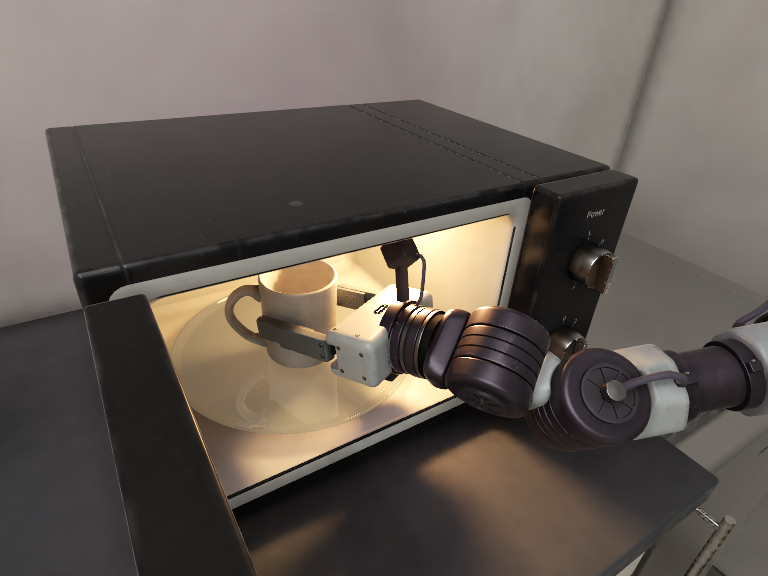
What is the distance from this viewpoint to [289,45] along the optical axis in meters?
0.676

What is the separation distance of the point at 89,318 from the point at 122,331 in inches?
0.86

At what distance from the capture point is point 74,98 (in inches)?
22.68

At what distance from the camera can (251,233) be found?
1.036 ft

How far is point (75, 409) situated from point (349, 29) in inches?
23.73

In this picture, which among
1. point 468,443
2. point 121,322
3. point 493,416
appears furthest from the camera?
point 493,416

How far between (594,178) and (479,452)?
0.293 meters

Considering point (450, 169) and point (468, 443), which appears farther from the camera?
point (468, 443)

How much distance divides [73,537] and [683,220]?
4.043 ft

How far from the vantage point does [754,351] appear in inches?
15.32

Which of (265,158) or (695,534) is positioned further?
(695,534)

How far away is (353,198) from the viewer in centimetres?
37.5

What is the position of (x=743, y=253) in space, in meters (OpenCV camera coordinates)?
(0.753, -0.072, 1.036)

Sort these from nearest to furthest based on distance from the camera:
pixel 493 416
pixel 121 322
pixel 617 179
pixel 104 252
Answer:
pixel 121 322 → pixel 104 252 → pixel 617 179 → pixel 493 416

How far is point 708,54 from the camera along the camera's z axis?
1001 millimetres

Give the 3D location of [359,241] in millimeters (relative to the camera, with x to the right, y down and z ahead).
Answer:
(-18, -33, 355)

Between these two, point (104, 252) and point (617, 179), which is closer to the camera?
point (104, 252)

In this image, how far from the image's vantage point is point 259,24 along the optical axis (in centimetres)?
64.4

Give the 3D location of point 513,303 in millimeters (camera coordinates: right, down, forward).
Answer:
(127, 15, 485)

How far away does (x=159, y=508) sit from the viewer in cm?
15.4

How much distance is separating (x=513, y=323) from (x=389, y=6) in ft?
1.846

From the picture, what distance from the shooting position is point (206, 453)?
0.570ft

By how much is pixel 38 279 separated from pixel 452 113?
1.906 feet
